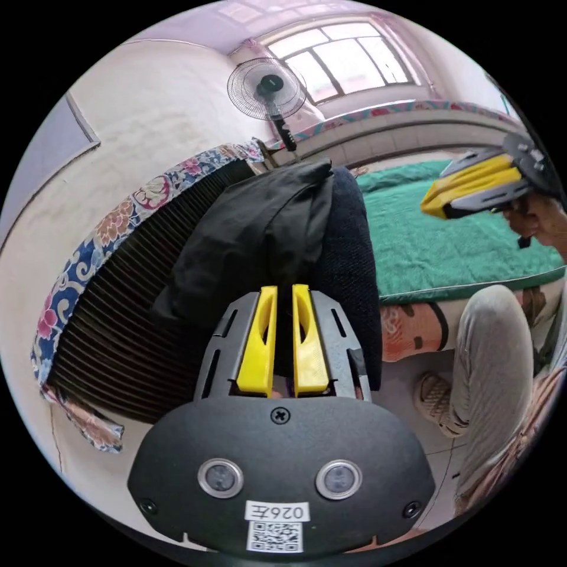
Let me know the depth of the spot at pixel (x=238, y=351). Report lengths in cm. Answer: About 7 cm
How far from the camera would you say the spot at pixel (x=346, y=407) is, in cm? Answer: About 5 cm
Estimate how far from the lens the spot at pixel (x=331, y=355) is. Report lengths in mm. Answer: About 73 mm
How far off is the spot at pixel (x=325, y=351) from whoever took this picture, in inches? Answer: About 3 in
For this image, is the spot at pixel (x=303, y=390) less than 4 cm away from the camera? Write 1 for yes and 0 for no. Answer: 0
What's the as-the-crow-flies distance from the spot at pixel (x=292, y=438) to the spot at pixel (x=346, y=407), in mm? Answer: About 21 mm
